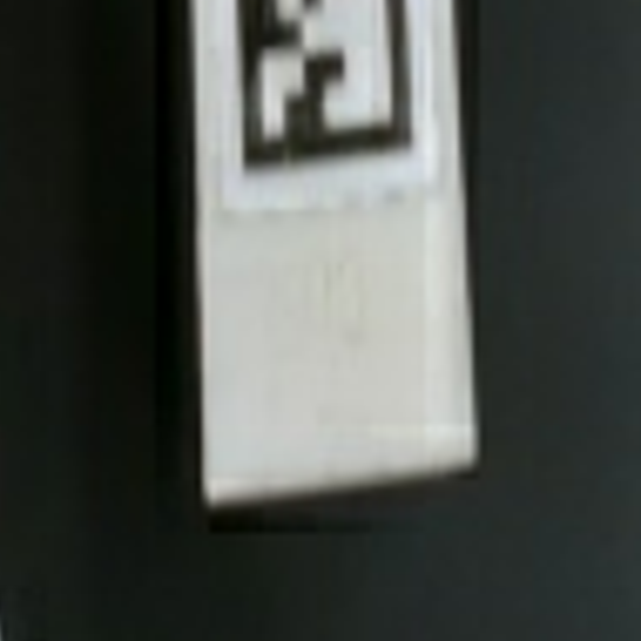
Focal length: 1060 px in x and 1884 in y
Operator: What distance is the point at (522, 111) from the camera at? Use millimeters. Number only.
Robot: 150
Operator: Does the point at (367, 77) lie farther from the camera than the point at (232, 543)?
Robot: no
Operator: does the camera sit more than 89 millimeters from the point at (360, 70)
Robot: yes
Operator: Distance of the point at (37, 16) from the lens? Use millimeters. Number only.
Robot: 152
